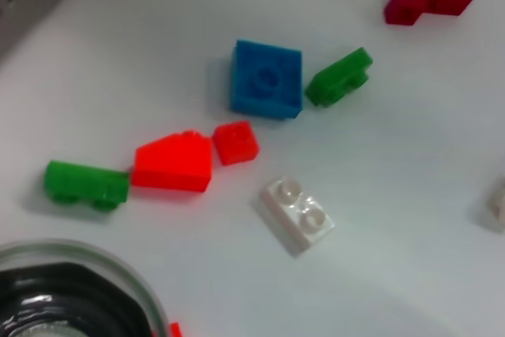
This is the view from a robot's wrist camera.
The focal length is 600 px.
| one of the blocks real width (centimetres) | 3.3 |
| measured depth of the blocks (centimetres) | 27.7 |
